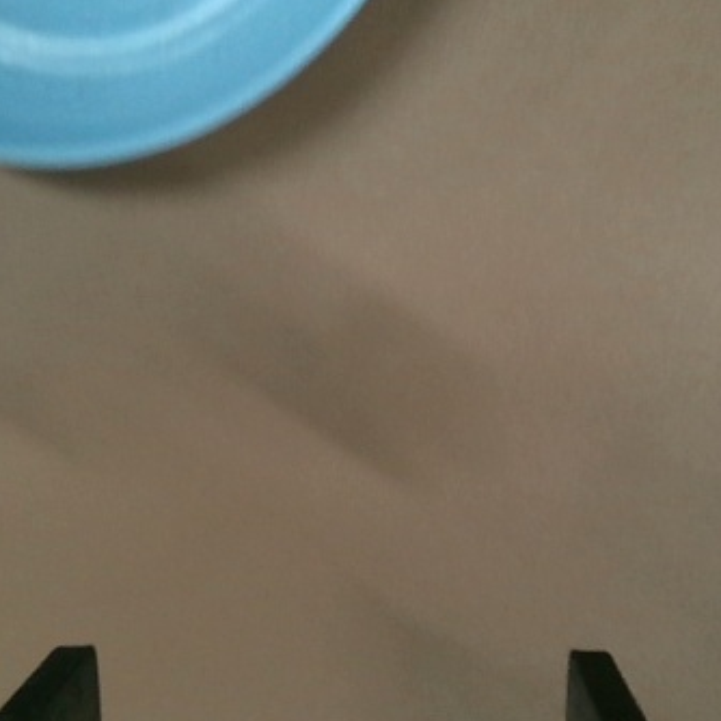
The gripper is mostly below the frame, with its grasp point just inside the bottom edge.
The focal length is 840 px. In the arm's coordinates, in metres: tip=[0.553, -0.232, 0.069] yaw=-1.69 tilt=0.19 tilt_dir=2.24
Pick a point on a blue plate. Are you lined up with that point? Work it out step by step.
Blue plate: pixel (16, 9)
Spot straight below the gripper: (384, 543)
Error right in the image ≈ -0.089 m
Error up in the image ≈ 0.144 m
Image right, in the arm's axes = (cos(yaw), sin(yaw)) = (cos(-1.69), sin(-1.69)) = (-0.119, -0.993)
Image up, in the arm's axes = (-sin(yaw), cos(yaw)) = (0.993, -0.119)
Move = error right × image right + error up × image up = -0.089 × (-0.119, -0.993) + 0.144 × (0.993, -0.119) = (0.154, 0.071) m
New position = tip + move = (0.553, -0.232) + (0.154, 0.071) = (0.707, -0.161) m
Length of the move = √(0.154² + 0.071²) = 0.170 m
Lined up (within 0.02 m)? 0.170 ≥ 0.02, so no
